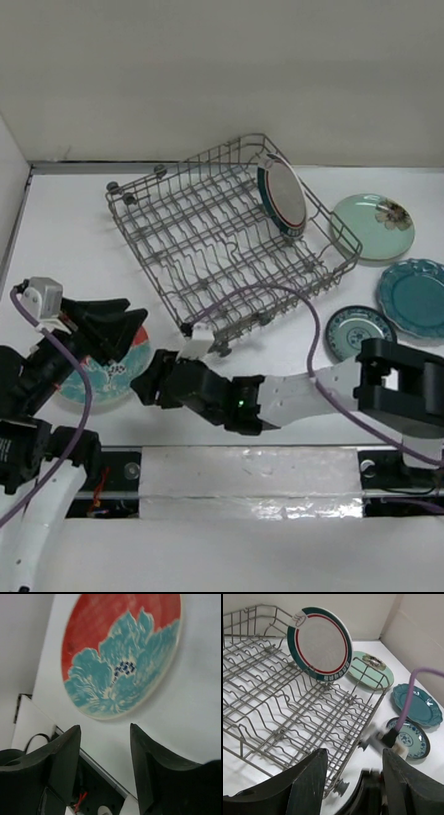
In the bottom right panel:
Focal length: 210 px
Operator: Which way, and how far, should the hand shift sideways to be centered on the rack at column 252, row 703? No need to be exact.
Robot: 25 centimeters left
